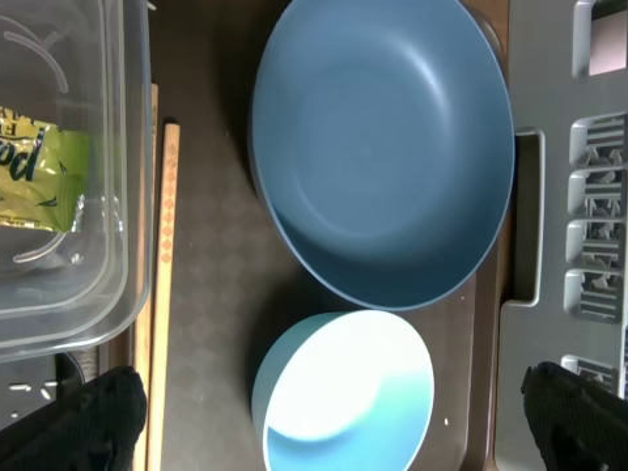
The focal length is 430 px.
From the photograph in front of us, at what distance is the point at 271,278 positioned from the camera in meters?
0.263

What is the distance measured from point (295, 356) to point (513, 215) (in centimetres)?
25.8

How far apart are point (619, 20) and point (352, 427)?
0.356 meters

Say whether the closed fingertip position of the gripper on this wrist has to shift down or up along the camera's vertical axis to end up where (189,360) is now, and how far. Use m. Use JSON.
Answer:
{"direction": "down", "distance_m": 0.036}

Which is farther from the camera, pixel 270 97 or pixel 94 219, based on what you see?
pixel 270 97

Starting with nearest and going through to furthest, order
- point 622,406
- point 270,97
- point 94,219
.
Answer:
point 622,406 < point 94,219 < point 270,97

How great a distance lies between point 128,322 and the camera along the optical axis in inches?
8.22

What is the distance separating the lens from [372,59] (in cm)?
29.3

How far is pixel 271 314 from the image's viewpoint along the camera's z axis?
0.866ft

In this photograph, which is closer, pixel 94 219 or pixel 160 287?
pixel 94 219

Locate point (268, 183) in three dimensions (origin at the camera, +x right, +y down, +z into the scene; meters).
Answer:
(-0.026, -0.030, 0.252)

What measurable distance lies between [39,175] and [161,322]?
9.1 cm

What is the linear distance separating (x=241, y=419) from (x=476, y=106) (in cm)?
26.5

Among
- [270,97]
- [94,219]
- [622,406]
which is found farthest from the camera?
[270,97]

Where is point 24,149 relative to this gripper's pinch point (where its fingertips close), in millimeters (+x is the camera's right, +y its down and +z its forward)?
(-118, -68, 77)

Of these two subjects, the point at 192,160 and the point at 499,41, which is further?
the point at 499,41

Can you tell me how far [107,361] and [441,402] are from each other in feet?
0.838

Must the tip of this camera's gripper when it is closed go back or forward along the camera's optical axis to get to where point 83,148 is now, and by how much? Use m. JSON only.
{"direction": "forward", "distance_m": 0.088}

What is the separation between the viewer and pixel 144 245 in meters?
0.219

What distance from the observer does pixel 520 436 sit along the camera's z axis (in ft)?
1.202

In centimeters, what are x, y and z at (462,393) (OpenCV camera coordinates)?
(12.7, 13.5, 35.6)

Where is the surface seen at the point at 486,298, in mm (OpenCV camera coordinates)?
(151, 56, 365)

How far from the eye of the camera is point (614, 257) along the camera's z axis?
1.013 ft

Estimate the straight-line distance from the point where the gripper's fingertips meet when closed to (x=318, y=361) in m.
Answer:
0.188

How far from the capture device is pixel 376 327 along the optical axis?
269 millimetres

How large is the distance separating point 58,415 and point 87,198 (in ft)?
0.494

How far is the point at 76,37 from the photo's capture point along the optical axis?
20.0 centimetres
